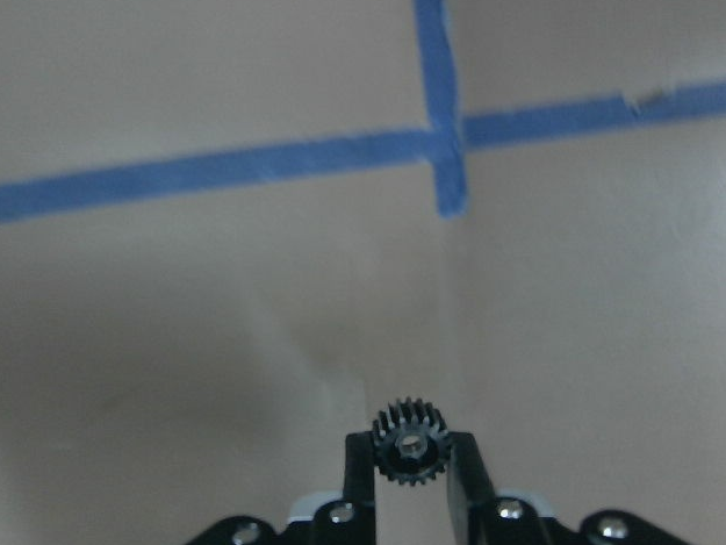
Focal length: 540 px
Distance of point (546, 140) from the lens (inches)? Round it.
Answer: Somewhere near 6 inches.
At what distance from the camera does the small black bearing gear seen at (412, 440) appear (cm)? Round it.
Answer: 15 centimeters.
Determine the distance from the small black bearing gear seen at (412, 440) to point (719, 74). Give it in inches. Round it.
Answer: Approximately 6 inches.
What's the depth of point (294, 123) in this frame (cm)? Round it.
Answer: 15 centimeters or so.
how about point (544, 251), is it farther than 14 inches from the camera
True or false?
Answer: false
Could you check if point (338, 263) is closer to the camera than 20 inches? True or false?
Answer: true
